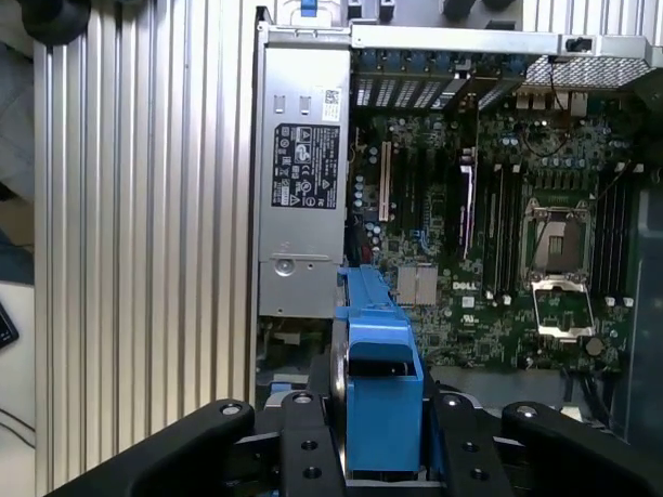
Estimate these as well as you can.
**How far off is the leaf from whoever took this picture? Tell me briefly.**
No leaf in view, so I can't say.

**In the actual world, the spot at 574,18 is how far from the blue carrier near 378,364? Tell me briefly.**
52.8 centimeters

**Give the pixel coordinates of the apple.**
The camera can't see the apple from here.

